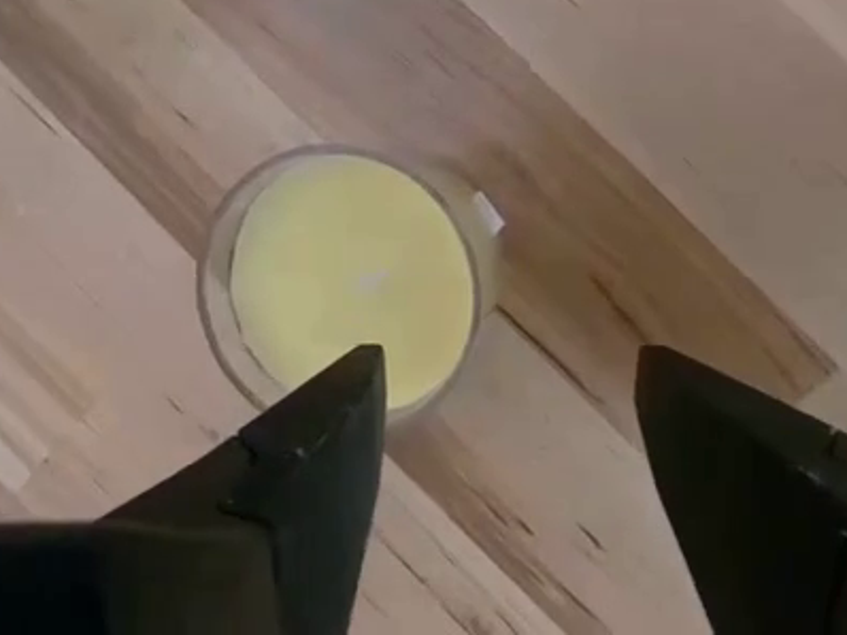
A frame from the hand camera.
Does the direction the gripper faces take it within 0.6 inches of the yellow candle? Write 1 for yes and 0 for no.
0
